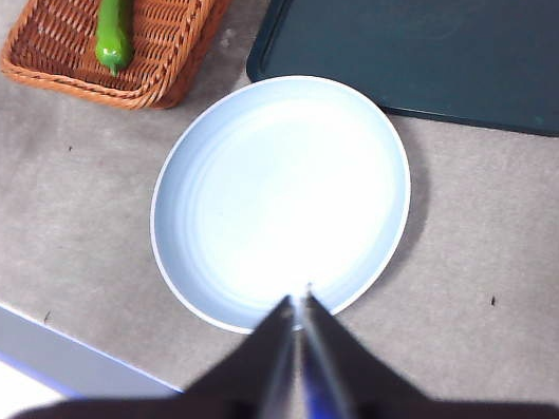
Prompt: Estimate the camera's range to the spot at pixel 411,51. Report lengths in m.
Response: 0.365 m.

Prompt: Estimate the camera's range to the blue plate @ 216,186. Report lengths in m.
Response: 0.392 m.

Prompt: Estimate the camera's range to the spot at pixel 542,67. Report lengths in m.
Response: 0.327 m.

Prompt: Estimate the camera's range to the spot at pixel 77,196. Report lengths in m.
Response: 0.436 m.

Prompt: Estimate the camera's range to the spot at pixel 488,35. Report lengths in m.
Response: 0.348 m.

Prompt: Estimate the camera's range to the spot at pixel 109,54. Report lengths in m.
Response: 0.437 m.

